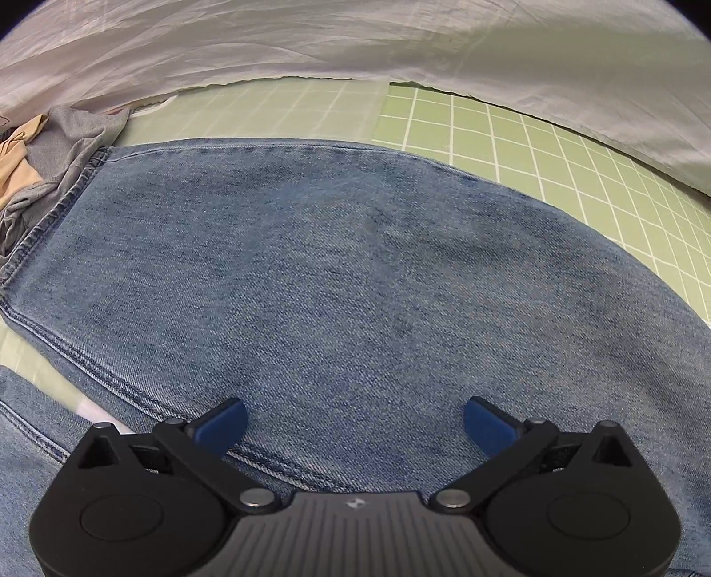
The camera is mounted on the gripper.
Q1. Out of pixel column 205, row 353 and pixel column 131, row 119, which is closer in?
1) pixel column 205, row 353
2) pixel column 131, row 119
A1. 1) pixel column 205, row 353

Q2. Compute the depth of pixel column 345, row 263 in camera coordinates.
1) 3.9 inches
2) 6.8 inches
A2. 2) 6.8 inches

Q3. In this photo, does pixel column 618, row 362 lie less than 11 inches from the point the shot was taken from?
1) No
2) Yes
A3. 2) Yes

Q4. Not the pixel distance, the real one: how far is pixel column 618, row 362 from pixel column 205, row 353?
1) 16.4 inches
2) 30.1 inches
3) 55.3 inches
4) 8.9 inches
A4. 4) 8.9 inches

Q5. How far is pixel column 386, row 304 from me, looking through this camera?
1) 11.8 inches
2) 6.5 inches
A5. 2) 6.5 inches

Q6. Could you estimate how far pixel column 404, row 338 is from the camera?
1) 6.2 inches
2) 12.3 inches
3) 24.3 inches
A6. 1) 6.2 inches

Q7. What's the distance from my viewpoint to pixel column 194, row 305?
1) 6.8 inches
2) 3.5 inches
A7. 1) 6.8 inches

